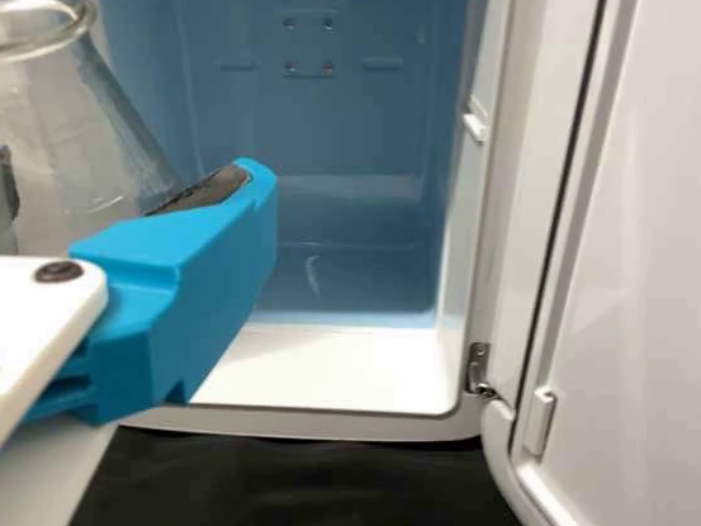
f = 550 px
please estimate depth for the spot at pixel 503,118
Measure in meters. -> 0.242 meters.
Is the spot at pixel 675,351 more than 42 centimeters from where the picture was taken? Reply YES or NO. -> NO.
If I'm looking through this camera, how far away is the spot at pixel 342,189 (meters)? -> 0.483 meters.
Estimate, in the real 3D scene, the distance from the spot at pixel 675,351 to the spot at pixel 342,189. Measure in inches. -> 13.0 inches.
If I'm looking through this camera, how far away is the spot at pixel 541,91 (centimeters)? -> 22.3 centimeters.
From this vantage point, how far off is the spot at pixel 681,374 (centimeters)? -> 18.7 centimeters.
